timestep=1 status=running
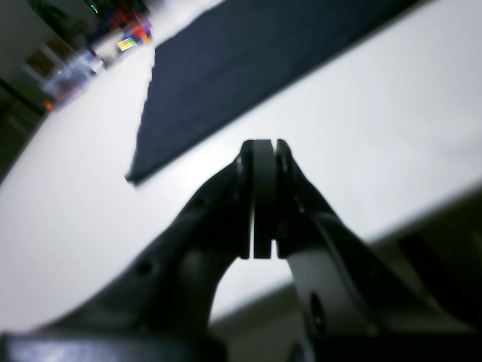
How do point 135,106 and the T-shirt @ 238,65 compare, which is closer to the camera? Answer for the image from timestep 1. Closer: the T-shirt @ 238,65
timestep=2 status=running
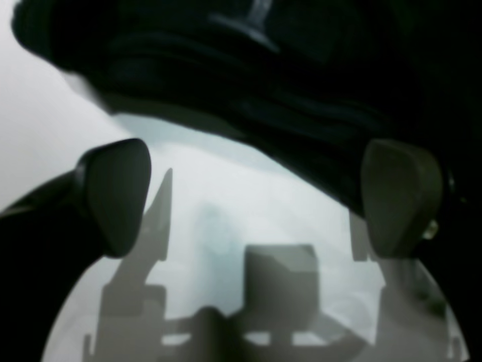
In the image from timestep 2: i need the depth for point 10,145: The camera is 5.5 in from point 10,145.
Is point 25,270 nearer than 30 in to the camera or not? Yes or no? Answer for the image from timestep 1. yes
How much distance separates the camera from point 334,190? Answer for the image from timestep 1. That's 6.7 in.
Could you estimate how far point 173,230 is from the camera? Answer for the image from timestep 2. 5.1 in from the camera.
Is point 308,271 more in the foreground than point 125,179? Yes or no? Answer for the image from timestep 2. no
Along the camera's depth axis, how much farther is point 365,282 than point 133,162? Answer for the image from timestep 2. Around 1.3 in, I think.
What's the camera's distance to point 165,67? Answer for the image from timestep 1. Its depth is about 22.5 in.
